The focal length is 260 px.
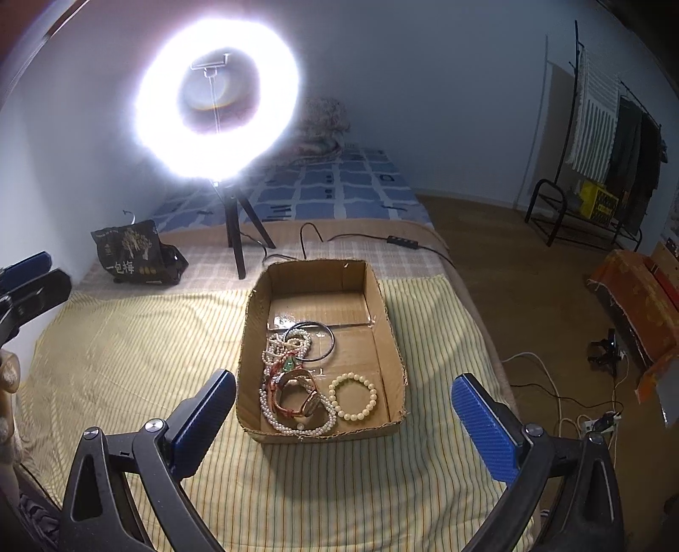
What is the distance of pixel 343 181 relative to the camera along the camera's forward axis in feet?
3.03

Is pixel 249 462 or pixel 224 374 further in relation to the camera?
pixel 249 462

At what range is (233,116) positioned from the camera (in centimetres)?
32.4

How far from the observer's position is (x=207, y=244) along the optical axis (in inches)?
22.38

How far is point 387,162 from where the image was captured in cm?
118.8

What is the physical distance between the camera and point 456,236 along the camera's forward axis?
50.90 inches

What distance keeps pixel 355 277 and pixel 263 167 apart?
3.123 feet

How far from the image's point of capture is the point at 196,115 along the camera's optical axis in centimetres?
31.1

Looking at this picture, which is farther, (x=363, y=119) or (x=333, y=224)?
(x=363, y=119)

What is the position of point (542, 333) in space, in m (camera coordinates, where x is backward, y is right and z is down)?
(-0.800, 0.797, 0.152)

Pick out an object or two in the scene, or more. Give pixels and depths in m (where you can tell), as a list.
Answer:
- cardboard box (381, 347): 0.338 m
- cream bead bracelet (353, 397)
- yellow striped cloth (127, 353): 0.332 m
- ring lamp (217, 98)
- floor (509, 263): 1.135 m
- black bag (136, 255): 0.418 m

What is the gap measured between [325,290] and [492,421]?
1.243 ft

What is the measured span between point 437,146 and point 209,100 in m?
1.59

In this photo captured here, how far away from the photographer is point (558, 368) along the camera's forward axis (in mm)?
674

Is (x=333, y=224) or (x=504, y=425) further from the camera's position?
(x=333, y=224)

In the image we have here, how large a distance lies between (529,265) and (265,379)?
1.41 m

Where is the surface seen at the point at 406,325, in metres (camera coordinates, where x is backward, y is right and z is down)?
(-0.391, 0.100, 0.046)

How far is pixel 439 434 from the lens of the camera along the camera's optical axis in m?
0.27
